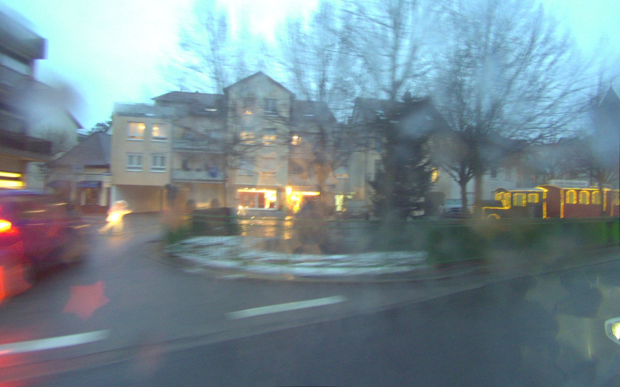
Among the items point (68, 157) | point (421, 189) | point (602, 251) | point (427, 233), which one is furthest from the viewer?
point (68, 157)

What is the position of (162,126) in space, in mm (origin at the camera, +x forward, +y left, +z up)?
(29486, 13908, 6197)

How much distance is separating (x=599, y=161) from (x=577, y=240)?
6.00m

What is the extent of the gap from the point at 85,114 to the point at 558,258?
3323cm

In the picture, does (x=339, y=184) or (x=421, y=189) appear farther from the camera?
(x=339, y=184)

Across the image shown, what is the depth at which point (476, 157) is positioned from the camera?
43.6 ft

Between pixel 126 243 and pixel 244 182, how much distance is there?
20.2 m

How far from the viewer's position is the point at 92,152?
2794 cm

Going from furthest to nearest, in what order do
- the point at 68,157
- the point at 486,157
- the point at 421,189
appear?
the point at 68,157 > the point at 421,189 > the point at 486,157

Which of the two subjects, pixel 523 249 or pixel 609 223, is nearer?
pixel 523 249

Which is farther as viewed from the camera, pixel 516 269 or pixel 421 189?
pixel 421 189

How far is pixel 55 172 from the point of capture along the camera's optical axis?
3002cm

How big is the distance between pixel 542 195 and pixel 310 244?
53.2ft

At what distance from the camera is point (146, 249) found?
328 inches

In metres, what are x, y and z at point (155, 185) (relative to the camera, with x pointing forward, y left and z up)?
(34.81, 17.18, 1.05)

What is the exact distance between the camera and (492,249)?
24.2ft

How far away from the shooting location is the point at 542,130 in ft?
41.8

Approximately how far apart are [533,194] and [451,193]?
18884 mm

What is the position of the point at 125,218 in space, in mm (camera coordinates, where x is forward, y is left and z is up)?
(12229, 7173, -846)

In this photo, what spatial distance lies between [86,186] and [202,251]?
88.0 feet

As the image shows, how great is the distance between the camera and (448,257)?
6680mm

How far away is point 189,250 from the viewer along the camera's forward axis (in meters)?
7.66

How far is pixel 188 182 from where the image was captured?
30.6 meters
